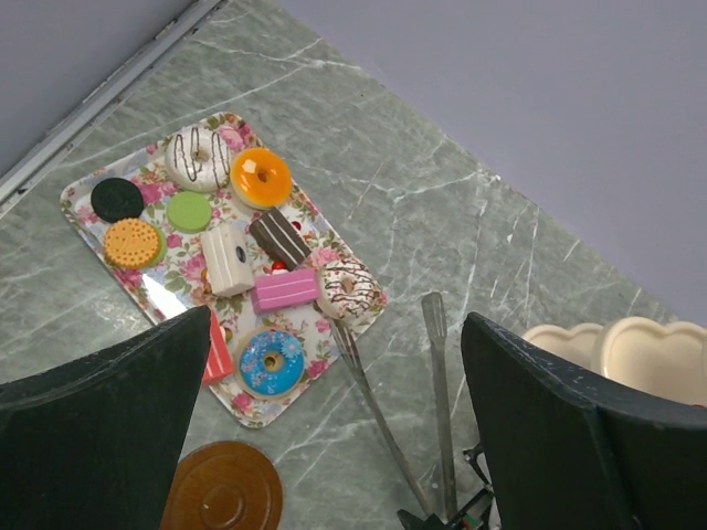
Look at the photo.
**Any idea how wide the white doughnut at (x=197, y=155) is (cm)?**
The white doughnut at (x=197, y=155): about 6.4 cm.

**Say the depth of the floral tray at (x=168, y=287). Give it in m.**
0.424 m, roughly.

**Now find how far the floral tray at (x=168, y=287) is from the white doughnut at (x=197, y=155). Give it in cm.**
About 13.9 cm.

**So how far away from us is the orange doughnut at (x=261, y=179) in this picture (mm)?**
About 482 mm from the camera.

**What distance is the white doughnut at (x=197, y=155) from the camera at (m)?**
0.444 m.

